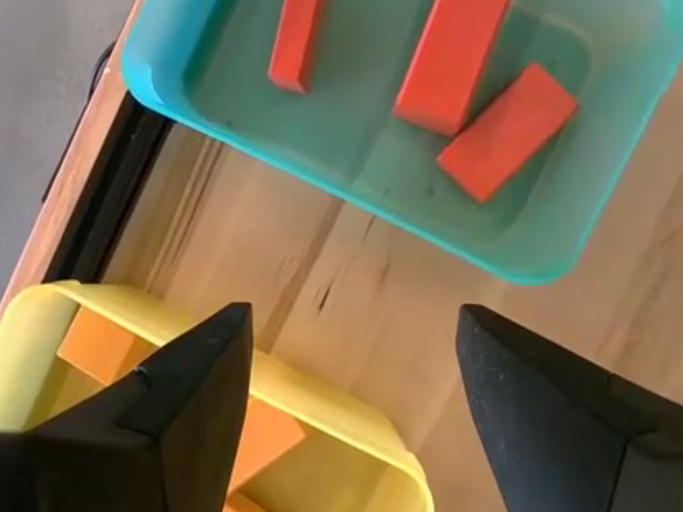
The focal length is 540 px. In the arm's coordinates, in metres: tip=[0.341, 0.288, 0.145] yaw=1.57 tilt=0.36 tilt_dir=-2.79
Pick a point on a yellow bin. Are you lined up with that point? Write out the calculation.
Yellow bin: pixel (329, 415)
Spot straight below the gripper: (378, 274)
Offset right in the picture ~ -0.020 m
Offset up in the picture ~ -0.054 m
Picture right, in the arm's axes = (cos(yaw), sin(yaw)) = (cos(1.57), sin(1.57)) = (0.001, 1.000)
Picture up, in the arm's axes = (-sin(yaw), cos(yaw)) = (-1.000, 0.001)
Move = offset right * picture right + offset up * picture up = -0.020 * (0.001, 1.000) + (-0.054) * (-1.000, 0.001) = (0.054, -0.020) m
Target = tip + move = (0.341, 0.288) + (0.054, -0.020) = (0.395, 0.268) m
Distance to move = sqrt(0.054**2 + (-0.020)**2) = 0.058 m
Lined up (within 0.02 m)? 0.058 >= 0.02, so no
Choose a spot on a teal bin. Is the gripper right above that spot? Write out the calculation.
Teal bin: pixel (560, 233)
Spot straight below the gripper: (378, 274)
Offset right in the picture ~ 0.072 m
Offset up in the picture ~ 0.020 m
Picture right, in the arm's axes = (cos(yaw), sin(yaw)) = (cos(1.57), sin(1.57)) = (0.001, 1.000)
Picture up, in the arm's axes = (-sin(yaw), cos(yaw)) = (-1.000, 0.001)
Move = offset right * picture right + offset up * picture up = 0.072 * (0.001, 1.000) + 0.020 * (-1.000, 0.001) = (-0.020, 0.072) m
Target = tip + move = (0.341, 0.288) + (-0.020, 0.072) = (0.321, 0.360) m
Distance to move = sqrt((-0.020)**2 + 0.072**2) = 0.075 m
Lined up (within 0.02 m)? 0.075 >= 0.02, so no
